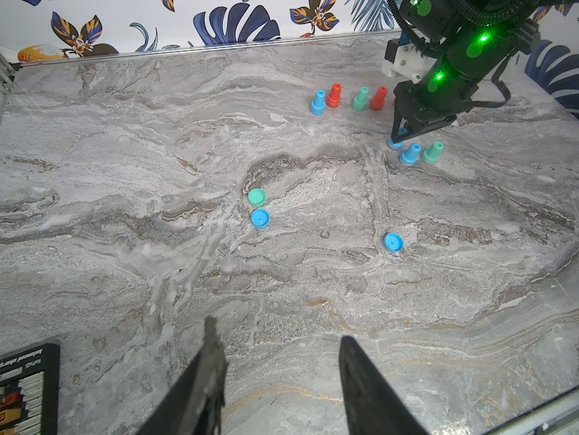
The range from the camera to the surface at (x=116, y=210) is 36.4 cm.
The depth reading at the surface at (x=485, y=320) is 35.1 cm.
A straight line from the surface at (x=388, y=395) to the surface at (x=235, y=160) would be 39.9 cm long.
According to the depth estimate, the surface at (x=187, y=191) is 39.0 cm from the camera.
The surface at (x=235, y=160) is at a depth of 42.7 cm.
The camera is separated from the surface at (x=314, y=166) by 43.8 cm.
